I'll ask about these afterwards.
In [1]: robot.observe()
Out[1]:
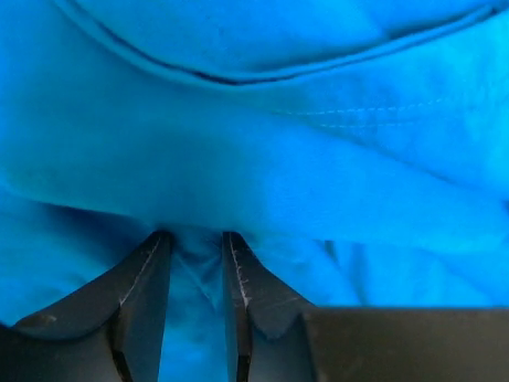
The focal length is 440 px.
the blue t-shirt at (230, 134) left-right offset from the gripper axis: Right 1.1 cm
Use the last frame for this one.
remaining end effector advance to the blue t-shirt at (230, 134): 1.0 cm
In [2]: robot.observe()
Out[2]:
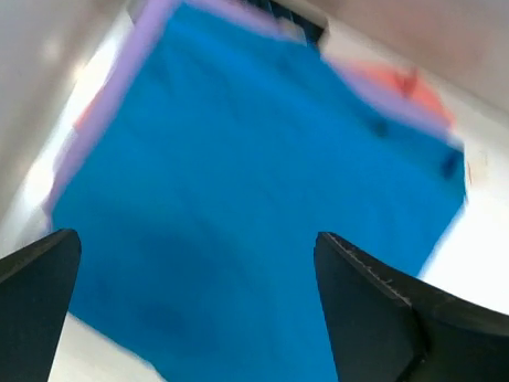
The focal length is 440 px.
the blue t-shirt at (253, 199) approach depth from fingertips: 11.9 cm
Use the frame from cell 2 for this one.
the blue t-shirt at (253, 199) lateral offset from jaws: Right 3.6 cm
